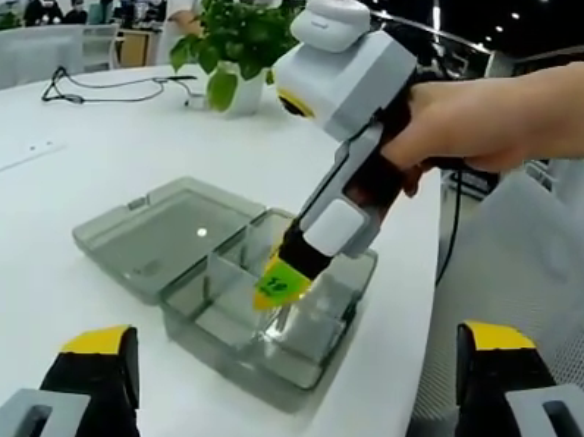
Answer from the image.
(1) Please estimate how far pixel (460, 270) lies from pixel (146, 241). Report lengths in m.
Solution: 0.348
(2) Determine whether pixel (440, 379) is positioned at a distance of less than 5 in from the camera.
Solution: no
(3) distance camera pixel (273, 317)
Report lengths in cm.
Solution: 24.9
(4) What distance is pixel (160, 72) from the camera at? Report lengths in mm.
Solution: 1016
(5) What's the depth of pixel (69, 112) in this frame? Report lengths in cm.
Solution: 51.8
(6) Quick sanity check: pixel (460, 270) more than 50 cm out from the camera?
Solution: no
